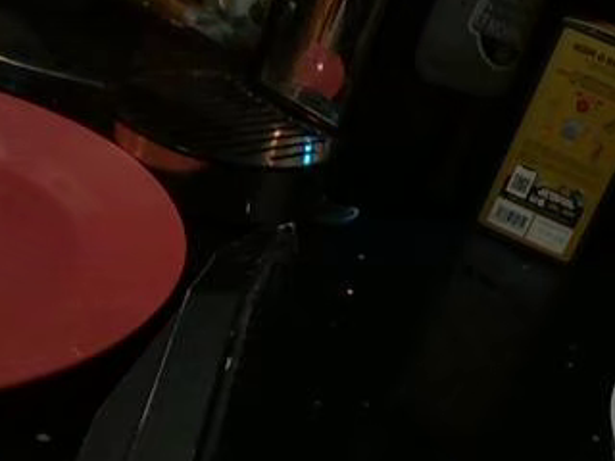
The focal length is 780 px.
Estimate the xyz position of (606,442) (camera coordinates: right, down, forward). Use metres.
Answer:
(0.130, 0.092, 0.338)

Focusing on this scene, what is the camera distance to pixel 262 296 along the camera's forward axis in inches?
3.54

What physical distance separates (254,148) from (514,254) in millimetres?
185

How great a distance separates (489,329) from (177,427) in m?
0.341

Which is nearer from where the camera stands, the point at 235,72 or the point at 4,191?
the point at 4,191

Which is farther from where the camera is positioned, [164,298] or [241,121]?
[241,121]

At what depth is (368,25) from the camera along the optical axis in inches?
16.50

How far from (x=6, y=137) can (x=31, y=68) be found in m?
0.076

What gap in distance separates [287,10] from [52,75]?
0.131 metres

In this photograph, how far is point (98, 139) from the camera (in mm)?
383

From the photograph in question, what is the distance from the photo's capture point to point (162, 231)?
0.327 m

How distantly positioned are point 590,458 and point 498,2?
0.238 metres

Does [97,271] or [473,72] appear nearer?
[97,271]

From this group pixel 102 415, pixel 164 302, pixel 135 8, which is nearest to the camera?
pixel 102 415

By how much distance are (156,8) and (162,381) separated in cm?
56.1

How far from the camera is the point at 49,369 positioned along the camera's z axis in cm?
23.8

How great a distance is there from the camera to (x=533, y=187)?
0.469 metres

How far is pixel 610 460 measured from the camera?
32.8 cm

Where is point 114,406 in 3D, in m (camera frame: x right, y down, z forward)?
(-0.018, 0.016, 0.079)

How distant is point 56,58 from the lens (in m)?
0.474

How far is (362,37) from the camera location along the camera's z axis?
42.2 centimetres

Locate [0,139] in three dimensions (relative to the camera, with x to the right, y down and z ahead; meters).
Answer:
(-0.136, -0.042, 0.369)

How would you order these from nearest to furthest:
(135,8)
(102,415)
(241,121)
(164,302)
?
(102,415) < (164,302) < (241,121) < (135,8)
